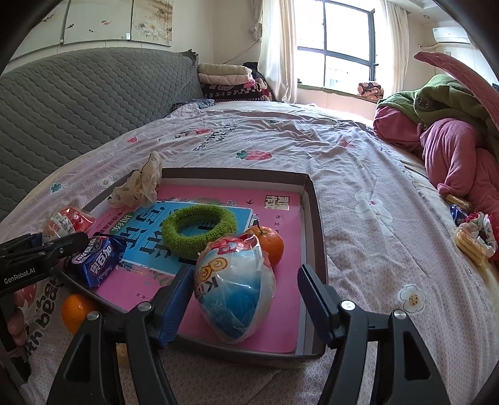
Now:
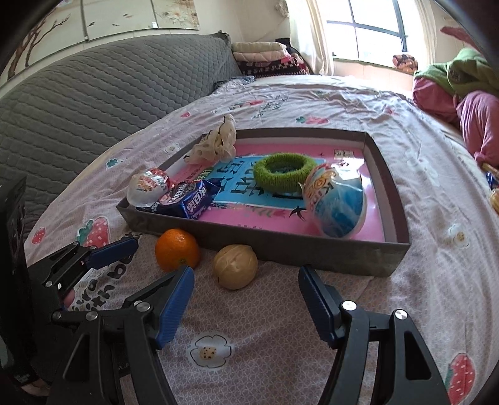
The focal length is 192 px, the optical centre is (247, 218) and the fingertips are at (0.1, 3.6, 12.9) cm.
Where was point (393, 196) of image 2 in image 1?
[320, 268]
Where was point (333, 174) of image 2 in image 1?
[223, 264]
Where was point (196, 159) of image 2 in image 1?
[117, 203]
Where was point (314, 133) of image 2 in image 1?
[247, 175]
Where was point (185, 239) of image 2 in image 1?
[83, 309]
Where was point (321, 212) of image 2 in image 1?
[203, 310]
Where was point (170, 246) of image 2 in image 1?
[70, 315]
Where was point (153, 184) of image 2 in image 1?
[57, 230]
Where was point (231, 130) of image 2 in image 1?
[154, 172]
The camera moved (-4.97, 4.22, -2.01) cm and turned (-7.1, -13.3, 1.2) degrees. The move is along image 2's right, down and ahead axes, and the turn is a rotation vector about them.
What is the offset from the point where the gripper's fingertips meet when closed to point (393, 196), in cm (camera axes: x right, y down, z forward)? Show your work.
In image 1: (320, 268)
Lens distortion: too large to triangulate
Depth ≈ 13.6 cm
Right of the camera ≈ 13.2 cm
Down from the camera ≈ -2.0 cm
Offset = (right, down, depth) - fingertips = (13.2, -2.0, 13.6) - (0.1, 3.6, 12.9) = (13.1, -5.6, 0.7) cm
Between the fingers? no
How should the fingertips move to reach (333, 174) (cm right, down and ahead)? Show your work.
In image 1: (223, 264)
Lens distortion: too large to triangulate
Depth ≈ 12.2 cm
Right of the camera ≈ 5.9 cm
Down from the camera ≈ -3.0 cm
Offset = (right, down, depth) - fingertips = (5.9, -3.0, 12.2) - (0.1, 3.6, 12.9) = (5.8, -6.6, -0.7) cm
Between the fingers? no
